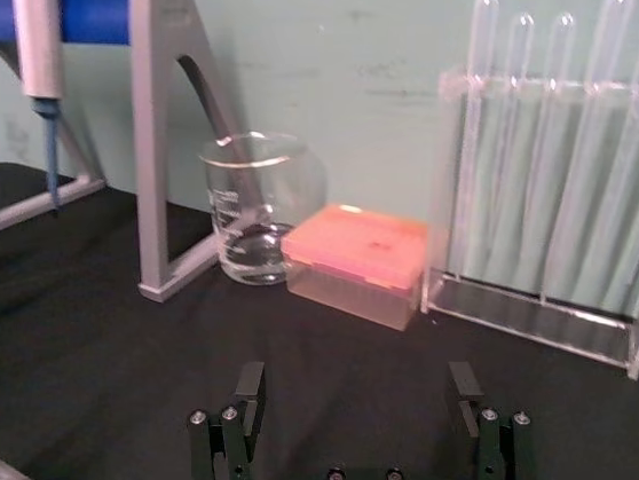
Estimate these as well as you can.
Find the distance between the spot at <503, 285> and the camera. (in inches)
Depth: 15.3 in.
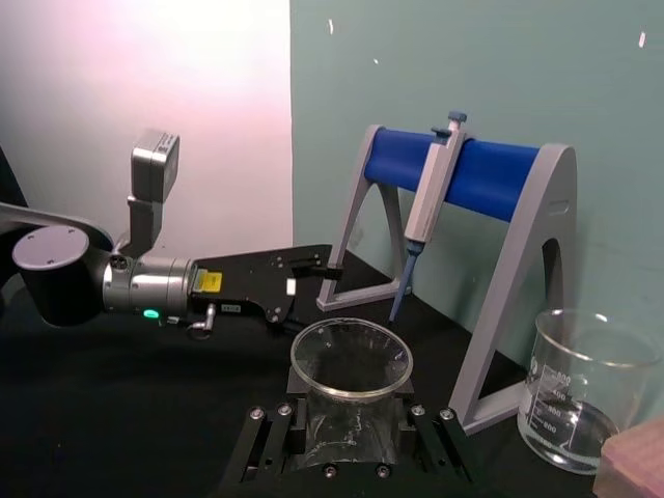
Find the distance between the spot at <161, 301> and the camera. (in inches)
Depth: 14.6 in.
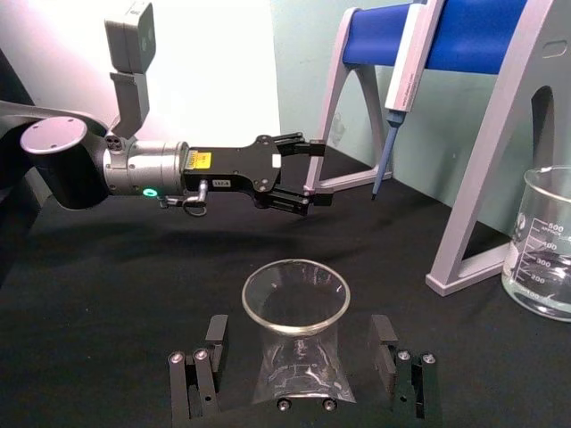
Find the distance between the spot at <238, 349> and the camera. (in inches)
Depth: 12.1 in.
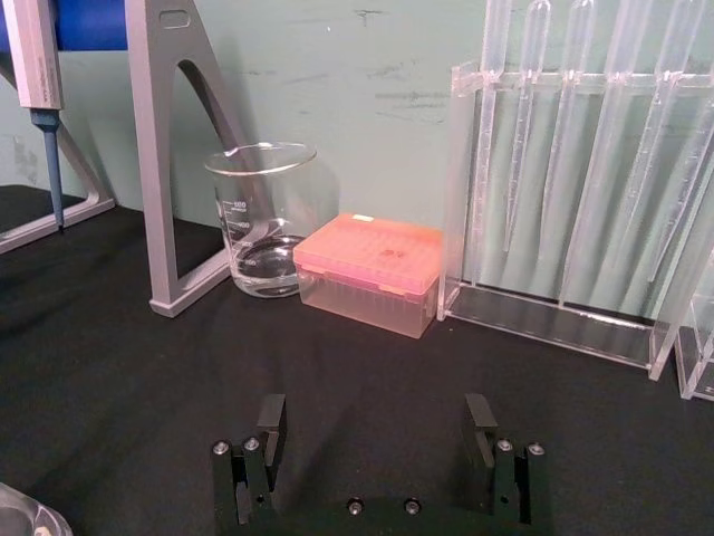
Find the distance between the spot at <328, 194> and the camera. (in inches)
Depth: 17.1 in.
